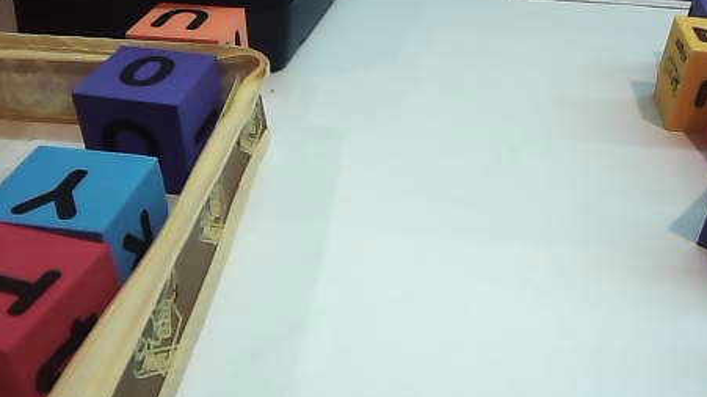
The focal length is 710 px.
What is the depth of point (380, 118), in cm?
42.3
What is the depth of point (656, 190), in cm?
37.1
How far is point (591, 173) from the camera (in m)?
0.38
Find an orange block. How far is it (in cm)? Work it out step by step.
Pixel: (174, 22)
Endpoints: (141, 19), (244, 27)
Span in the image = sqrt((244 - 141)**2 + (27 - 19)**2) = 103 px
Real span ~ 5.7 cm
Depth = focal length * real span / span in the image = 710 * 5.7 / 103 = 39.3 cm
